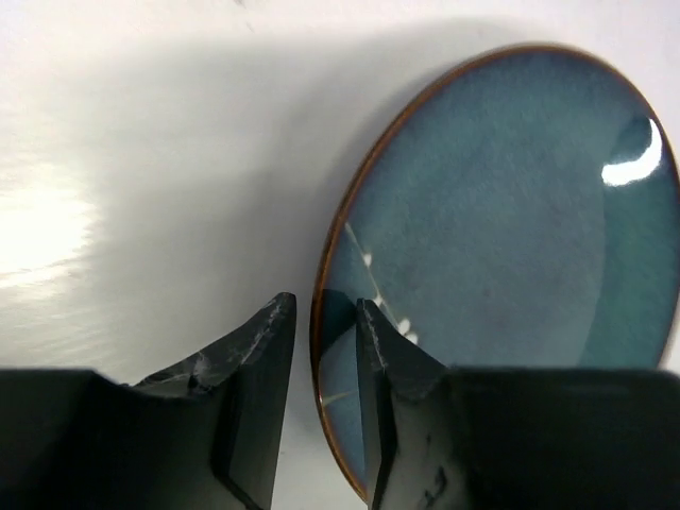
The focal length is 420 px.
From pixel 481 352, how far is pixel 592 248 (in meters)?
0.085

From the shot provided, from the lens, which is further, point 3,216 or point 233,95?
point 233,95

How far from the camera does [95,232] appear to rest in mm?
130

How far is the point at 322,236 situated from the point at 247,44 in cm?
7.2

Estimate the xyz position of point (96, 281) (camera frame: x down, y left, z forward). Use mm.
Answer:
(7, 78, 132)

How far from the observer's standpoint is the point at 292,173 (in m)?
0.153

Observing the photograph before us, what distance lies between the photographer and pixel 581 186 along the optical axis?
0.207 m

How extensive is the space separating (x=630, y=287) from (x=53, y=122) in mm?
273

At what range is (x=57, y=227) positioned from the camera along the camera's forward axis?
0.125 meters

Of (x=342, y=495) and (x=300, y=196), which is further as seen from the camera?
(x=342, y=495)

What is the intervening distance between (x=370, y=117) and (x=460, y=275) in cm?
7.9

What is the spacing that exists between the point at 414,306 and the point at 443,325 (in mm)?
19

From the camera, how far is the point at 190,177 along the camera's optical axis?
5.47 inches

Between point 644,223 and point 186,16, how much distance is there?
0.784ft

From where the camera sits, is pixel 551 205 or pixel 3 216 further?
pixel 551 205

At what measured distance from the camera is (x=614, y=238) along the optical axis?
22.2 cm

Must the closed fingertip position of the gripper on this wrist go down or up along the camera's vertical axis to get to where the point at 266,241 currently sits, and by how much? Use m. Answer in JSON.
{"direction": "up", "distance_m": 0.023}

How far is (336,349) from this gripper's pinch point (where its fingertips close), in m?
0.020

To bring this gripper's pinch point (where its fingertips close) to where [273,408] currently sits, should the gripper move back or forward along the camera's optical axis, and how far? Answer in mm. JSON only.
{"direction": "back", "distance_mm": 43}

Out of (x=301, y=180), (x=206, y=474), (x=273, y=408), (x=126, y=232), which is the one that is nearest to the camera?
(x=206, y=474)

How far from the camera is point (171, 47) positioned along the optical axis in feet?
0.429

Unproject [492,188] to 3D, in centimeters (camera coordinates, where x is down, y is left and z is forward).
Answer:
(-3.1, -6.8, 18.5)

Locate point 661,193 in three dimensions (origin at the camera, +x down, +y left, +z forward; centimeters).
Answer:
(-3.5, -17.2, 22.1)

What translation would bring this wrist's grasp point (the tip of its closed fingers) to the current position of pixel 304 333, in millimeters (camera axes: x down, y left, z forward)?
(13, 8, 16)

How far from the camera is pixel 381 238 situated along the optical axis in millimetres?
165

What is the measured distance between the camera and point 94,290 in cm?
13.2

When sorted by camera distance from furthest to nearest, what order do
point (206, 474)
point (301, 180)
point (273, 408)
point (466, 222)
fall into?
point (466, 222) → point (301, 180) → point (273, 408) → point (206, 474)
